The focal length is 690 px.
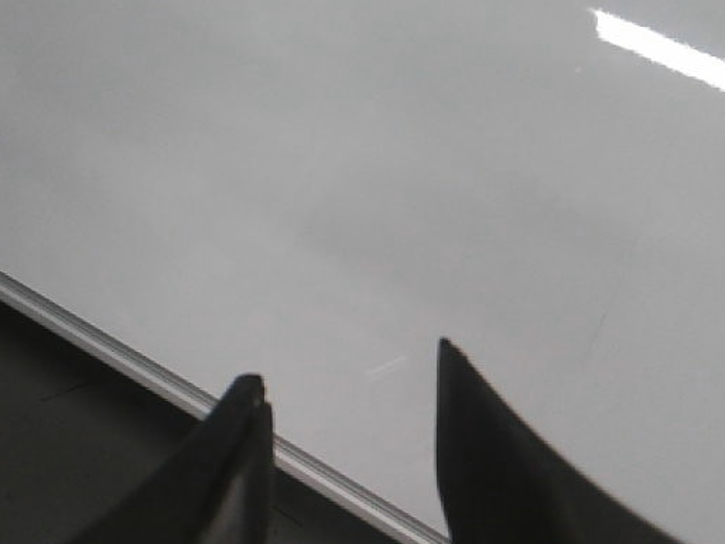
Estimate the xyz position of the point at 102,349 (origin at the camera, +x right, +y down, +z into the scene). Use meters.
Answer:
(-0.161, 0.048, 0.432)

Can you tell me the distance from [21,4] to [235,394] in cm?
38.0

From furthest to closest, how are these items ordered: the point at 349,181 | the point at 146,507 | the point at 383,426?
the point at 383,426, the point at 349,181, the point at 146,507

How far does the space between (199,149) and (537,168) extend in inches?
7.12

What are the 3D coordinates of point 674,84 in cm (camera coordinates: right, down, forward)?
(13.3, -8.0, 29.9)

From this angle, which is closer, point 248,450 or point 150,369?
point 248,450

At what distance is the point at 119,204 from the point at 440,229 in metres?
0.192

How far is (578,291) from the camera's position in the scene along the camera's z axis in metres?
0.335

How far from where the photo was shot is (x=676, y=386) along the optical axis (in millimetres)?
332

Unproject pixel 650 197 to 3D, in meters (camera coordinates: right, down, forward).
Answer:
(0.128, -0.034, 0.314)

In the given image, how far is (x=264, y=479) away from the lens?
0.102 m

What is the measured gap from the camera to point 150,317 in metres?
0.419

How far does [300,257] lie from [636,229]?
0.168 m

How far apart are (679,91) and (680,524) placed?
20.6 centimetres

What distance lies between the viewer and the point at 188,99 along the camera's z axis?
374 mm

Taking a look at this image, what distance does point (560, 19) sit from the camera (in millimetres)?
306

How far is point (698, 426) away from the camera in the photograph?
0.334 metres

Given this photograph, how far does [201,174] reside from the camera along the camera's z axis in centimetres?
38.3

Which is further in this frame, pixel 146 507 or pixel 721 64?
pixel 721 64

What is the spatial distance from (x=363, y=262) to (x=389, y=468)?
4.66 inches

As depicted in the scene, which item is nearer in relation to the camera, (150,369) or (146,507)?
(146,507)

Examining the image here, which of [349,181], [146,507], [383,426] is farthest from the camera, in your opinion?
[383,426]

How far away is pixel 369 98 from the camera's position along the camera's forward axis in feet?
1.122
